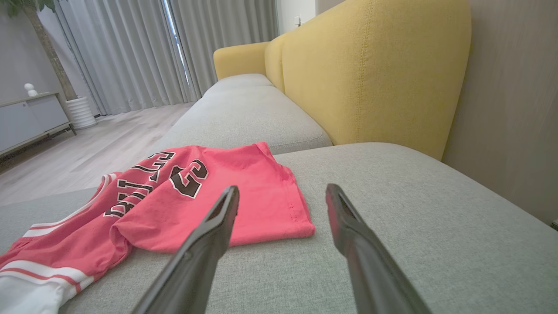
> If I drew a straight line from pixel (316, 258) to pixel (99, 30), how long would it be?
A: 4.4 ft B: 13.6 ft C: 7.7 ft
B
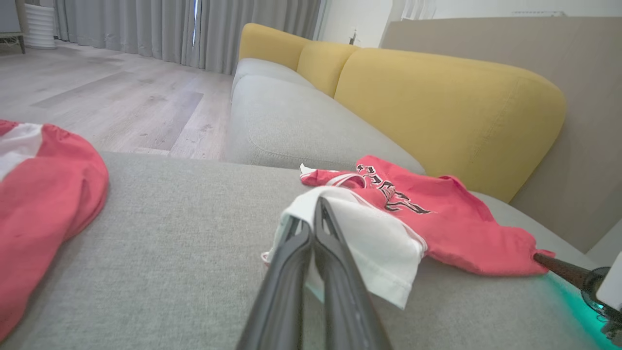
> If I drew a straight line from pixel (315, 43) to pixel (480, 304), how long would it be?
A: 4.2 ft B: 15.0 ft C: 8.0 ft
C
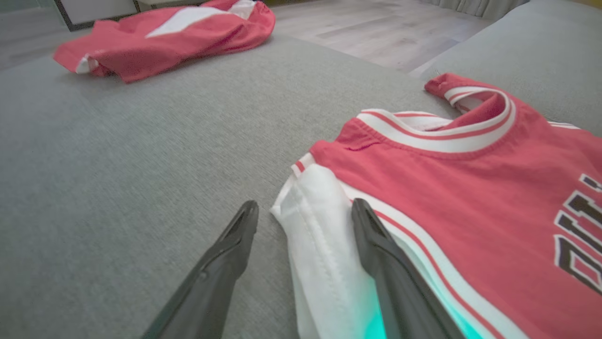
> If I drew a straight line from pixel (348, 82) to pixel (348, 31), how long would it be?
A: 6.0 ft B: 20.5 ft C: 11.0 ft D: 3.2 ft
A
